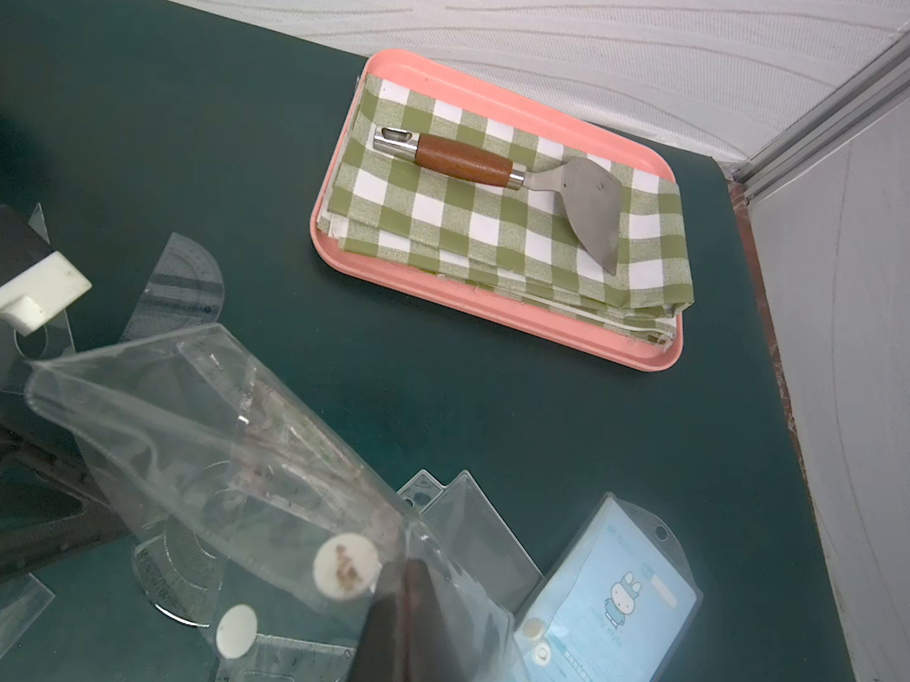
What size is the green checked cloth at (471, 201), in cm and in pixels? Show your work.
Real size: about 29.9 cm
Edge pixels: (342, 157), (690, 276)
Size in the image = sqrt((690 - 342)^2 + (276 - 157)^2) = 368 px
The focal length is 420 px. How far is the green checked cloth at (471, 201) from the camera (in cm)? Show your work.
Distance = focal length * real size / size in the image = 420 * 29.9 / 368 = 34.1 cm
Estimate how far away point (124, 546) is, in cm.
22.9
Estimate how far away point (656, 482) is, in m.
0.317
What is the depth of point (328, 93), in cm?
37.1
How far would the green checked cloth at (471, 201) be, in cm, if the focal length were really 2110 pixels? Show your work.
Distance = focal length * real size / size in the image = 2110 * 29.9 / 368 = 171.4 cm
